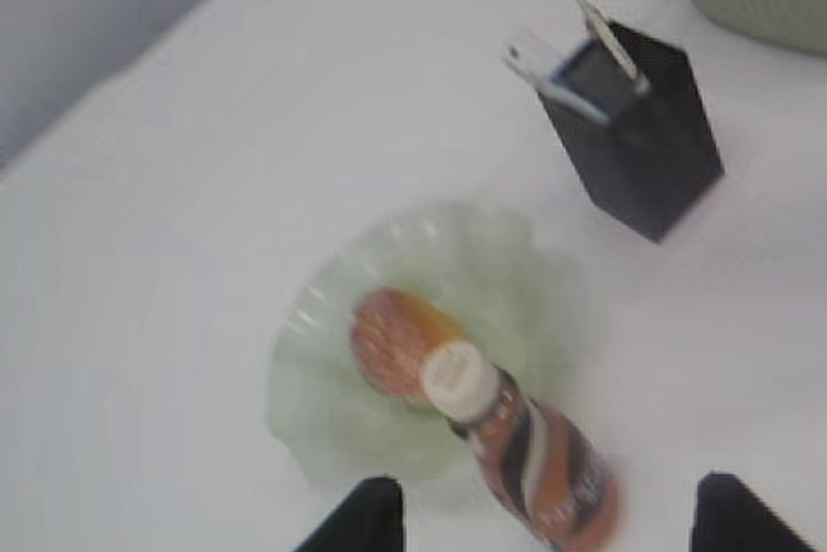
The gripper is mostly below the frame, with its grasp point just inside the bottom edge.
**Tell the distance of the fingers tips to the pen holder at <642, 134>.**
around 43.2 cm

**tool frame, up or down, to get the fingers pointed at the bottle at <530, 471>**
down

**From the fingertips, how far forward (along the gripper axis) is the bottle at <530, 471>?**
around 25.6 cm

